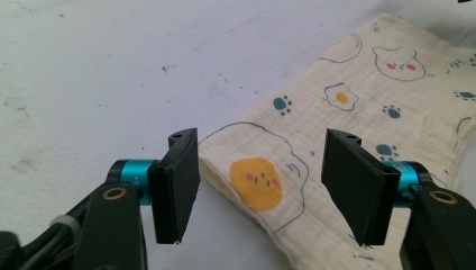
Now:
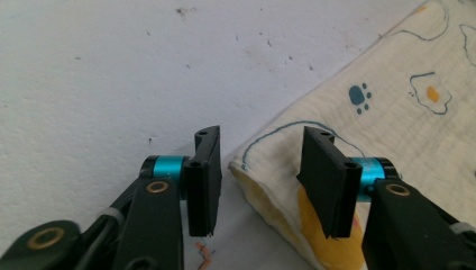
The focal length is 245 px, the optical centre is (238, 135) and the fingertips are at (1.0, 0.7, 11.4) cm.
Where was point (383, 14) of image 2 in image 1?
[316, 48]
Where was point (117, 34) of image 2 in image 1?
[123, 88]
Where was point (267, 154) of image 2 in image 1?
[212, 143]
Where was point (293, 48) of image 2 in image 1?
[243, 81]
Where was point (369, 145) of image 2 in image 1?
[291, 135]
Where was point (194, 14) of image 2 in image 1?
[174, 68]
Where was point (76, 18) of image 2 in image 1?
[99, 82]
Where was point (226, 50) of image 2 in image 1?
[194, 88]
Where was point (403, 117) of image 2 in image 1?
[317, 115]
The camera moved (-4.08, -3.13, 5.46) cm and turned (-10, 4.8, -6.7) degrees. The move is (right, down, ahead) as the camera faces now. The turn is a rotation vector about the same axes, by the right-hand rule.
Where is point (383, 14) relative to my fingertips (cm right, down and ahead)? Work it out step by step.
Match in image 1: (316, 48)
Lens distortion: small
Corrected for the turn = (316, 48) rotated by (10, -4.8, 6.7) degrees = (312, 9)
Parallax in x = 312 - 383 = -71 px
Pixels from centre = 312 - 238 = 74 px
Depth = (focal length · move right - pixels from centre · move ahead) / parallax = (245 · (-4.08) - 74 · 5.46) / (-71) = (-999.6 - 404.04) / (-71) = -1403.64 / (-71) = 19.8 cm
Right of the camera ≈ 11.9 cm
Down from the camera ≈ -9.8 cm
From the fingertips = (right, down, depth) - fingertips = (11.9, -9.8, 19.8) - (1.0, 0.7, 11.4) = (10.9, -10.5, 8.4) cm
Between the fingers? no
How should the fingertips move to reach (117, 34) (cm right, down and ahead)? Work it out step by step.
Match in image 1: (123, 88)
Lens distortion: small
Corrected for the turn = (123, 88) rotated by (10, -4.8, 6.7) degrees = (99, 22)
Parallax in x = 99 - 117 = -18 px
Pixels from centre = 99 - 238 = -139 px
Depth = (focal length · move right - pixels from centre · move ahead) / parallax = (245 · (-4.08) - (-139) · 5.46) / (-18) = (-999.6 - (-758.94)) / (-18) = -240.66 / (-18) = 13.4 cm
Right of the camera = (x - centre x) · depth / focal length = (117 - 238) · 13.4 / 245 = -6.6 cm
Down from the camera = (y - centre y) · depth / focal length = (34 - 135) · 13.4 / 245 = -5.5 cm
From the fingertips = (right, down, depth) - fingertips = (-6.6, -5.5, 13.4) - (1.0, 0.7, 11.4) = (-7.6, -6.2, 2.0) cm
Between the fingers? no
